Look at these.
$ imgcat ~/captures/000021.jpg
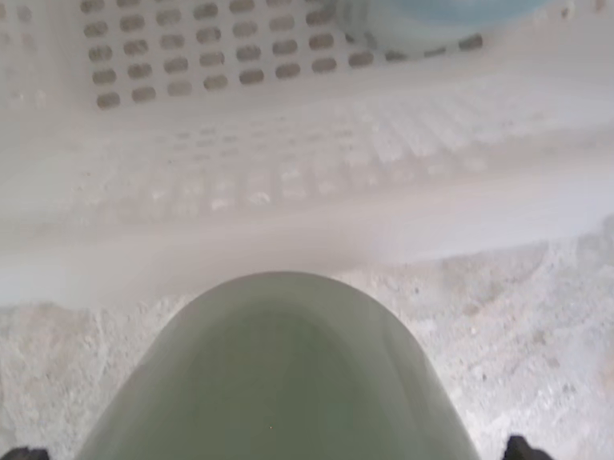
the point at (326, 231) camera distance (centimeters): 14
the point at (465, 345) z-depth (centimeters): 26
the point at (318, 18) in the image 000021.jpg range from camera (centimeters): 22
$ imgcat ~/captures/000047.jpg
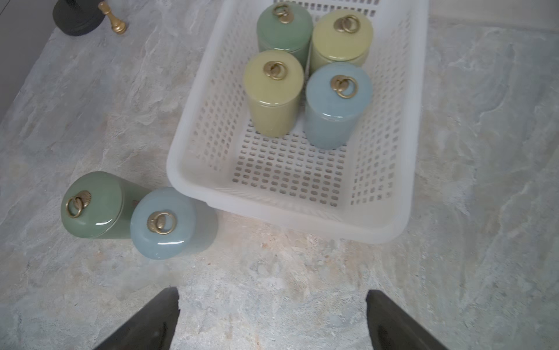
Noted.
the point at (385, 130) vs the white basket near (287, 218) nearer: white basket near (287, 218)
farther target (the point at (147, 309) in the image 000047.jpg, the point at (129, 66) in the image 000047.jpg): point at (129, 66) in the image 000047.jpg
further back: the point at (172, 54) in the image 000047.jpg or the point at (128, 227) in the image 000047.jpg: point at (172, 54) in the image 000047.jpg
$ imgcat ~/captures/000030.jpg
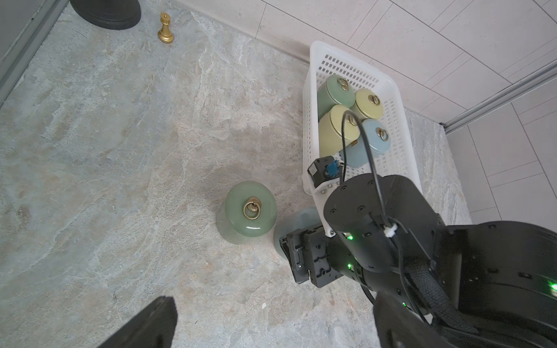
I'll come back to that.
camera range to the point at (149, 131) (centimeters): 36
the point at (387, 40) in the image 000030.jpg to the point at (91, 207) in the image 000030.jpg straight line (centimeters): 74
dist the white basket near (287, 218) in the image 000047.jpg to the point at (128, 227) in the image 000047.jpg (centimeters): 22
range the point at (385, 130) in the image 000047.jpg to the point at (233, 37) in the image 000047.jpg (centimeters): 26
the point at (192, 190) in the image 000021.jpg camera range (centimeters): 16
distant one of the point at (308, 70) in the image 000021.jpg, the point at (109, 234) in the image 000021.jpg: point at (308, 70) in the image 000021.jpg
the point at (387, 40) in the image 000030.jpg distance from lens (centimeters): 59
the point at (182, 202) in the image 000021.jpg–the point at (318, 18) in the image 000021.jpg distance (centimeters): 11
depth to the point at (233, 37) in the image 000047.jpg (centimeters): 30
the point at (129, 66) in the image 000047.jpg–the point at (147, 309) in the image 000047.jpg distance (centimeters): 50
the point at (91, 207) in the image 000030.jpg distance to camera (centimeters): 30
